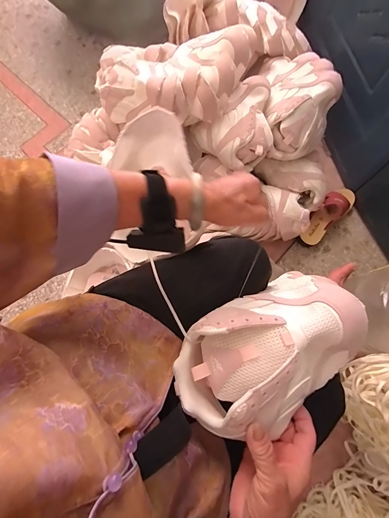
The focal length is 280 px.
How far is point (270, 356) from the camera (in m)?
0.29
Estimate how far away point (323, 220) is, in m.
0.80
